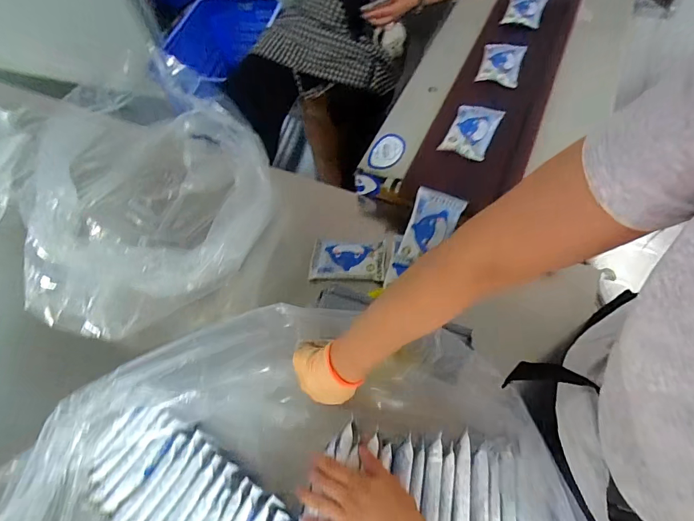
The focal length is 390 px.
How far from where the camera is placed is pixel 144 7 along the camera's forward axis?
188.2 cm

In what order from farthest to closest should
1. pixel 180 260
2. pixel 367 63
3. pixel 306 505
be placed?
pixel 367 63 → pixel 180 260 → pixel 306 505

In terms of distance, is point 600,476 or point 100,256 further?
point 100,256

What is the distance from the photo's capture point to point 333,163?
1.650 metres

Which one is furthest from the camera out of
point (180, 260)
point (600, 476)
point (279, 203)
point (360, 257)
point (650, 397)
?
point (279, 203)

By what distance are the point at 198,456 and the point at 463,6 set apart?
118.3 cm

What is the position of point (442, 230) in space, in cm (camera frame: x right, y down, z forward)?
(16.7, -5.3, 68.5)

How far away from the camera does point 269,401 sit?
0.567 meters

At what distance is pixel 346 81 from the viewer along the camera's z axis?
1.224m

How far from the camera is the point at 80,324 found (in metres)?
0.705

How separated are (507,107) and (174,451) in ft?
2.813

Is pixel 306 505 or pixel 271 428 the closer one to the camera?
pixel 306 505

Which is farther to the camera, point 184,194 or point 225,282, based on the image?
point 184,194

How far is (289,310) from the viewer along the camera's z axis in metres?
0.550

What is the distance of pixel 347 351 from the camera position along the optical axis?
0.421 metres

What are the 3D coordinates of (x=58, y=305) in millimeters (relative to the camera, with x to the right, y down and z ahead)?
(-521, 81, 702)

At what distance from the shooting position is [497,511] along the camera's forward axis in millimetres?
451

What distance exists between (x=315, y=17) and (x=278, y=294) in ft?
2.789

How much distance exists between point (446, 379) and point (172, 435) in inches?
14.86

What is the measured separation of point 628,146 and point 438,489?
0.433m

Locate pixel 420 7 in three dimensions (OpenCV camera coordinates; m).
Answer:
(0.207, -0.715, 1.098)

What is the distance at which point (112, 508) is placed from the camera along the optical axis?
495 mm
